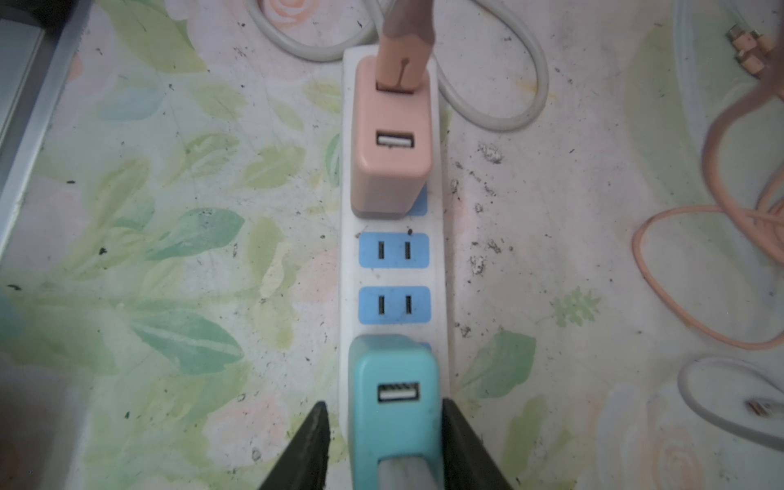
between the white power strip and the pink adapter, the one farther from the fingertips is the pink adapter.
best vertical move in the frame to get away from the teal plug: down
The depth of the teal plug relative to the white power strip, from the camera's perspective: closer.
